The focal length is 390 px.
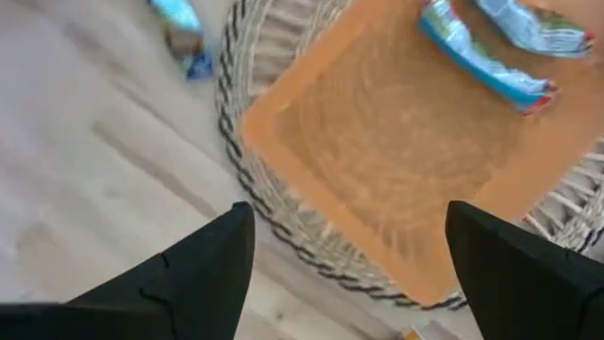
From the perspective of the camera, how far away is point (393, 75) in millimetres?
319

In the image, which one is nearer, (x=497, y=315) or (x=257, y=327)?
(x=497, y=315)

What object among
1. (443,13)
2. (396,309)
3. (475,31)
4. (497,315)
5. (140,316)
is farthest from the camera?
(396,309)

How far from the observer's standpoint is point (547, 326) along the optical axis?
0.218 ft

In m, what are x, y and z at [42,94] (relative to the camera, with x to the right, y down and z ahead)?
(-0.220, -0.064, 0.337)

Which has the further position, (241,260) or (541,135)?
(541,135)

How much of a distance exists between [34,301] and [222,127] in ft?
0.75

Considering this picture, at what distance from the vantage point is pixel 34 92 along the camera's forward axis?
337 mm

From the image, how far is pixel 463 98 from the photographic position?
0.32m

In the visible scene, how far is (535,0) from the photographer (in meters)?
0.31

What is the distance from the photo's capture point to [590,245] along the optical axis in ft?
1.07

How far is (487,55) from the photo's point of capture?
0.972 feet

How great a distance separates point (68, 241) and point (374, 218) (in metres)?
0.27

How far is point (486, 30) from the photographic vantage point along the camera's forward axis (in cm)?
30.7

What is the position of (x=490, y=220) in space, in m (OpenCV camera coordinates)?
(0.044, 0.012, 0.089)

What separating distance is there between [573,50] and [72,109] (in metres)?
0.41

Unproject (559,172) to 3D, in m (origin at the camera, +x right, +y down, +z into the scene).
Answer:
(0.221, 0.002, 0.320)

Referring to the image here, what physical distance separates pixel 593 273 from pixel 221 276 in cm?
6.8

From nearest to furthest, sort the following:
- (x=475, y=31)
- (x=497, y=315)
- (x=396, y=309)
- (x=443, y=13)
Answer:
(x=497, y=315)
(x=443, y=13)
(x=475, y=31)
(x=396, y=309)

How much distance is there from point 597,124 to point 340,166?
0.22m

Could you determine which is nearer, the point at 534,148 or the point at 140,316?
the point at 140,316

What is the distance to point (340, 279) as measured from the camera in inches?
13.15

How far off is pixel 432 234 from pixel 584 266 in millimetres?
273
